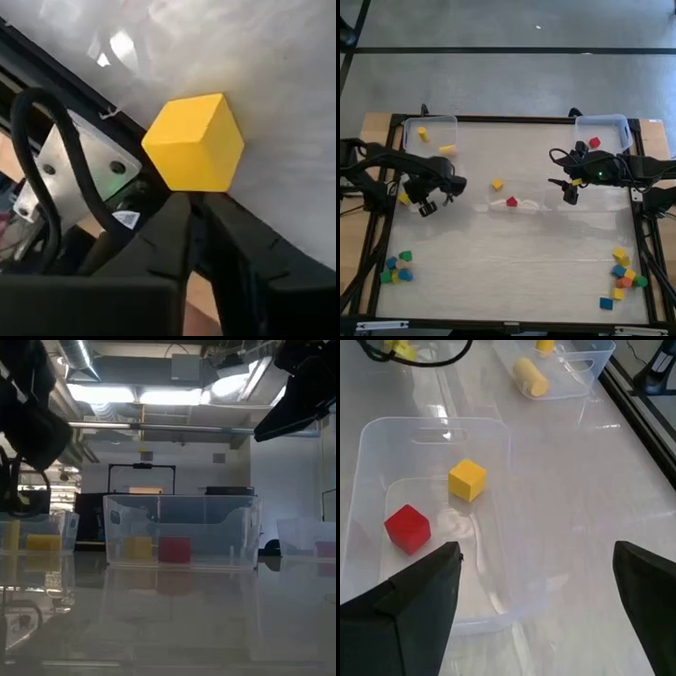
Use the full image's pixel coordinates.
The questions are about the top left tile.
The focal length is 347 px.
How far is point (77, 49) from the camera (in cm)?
16.7
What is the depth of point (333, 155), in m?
0.149
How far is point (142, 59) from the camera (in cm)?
15.4
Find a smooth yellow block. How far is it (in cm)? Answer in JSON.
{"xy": [195, 144], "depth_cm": 12.8}
